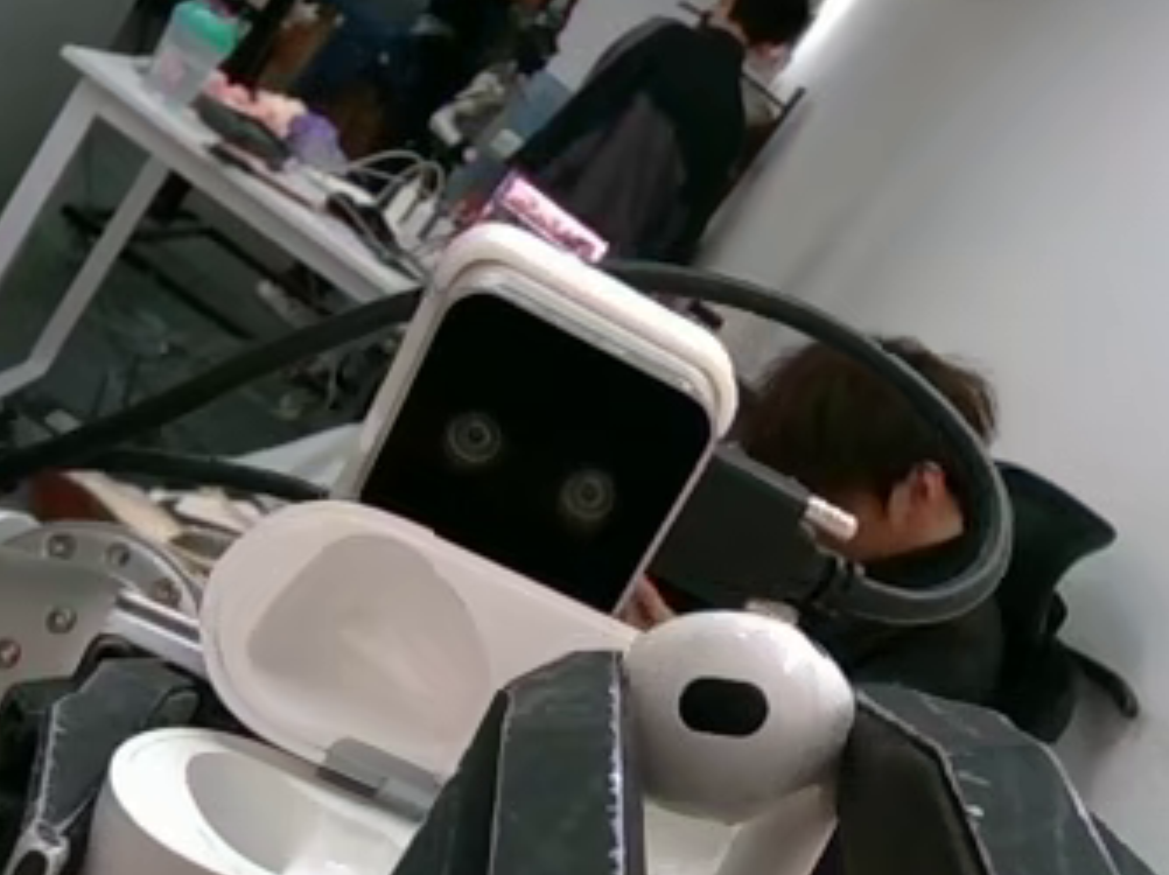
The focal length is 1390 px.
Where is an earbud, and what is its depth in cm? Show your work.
Pixel: (740, 705)
Edges: (730, 613), (754, 815)
Apparent size = sqrt((754 - 730)^2 + (815 - 613)^2) = 203 px
Physical size ≈ 1.5 cm
Distance = focal length * physical size / apparent size = 1390 * 1.5 / 203 = 10.3 cm
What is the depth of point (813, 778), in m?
0.10
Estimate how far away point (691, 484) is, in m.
0.19
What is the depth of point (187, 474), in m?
0.26
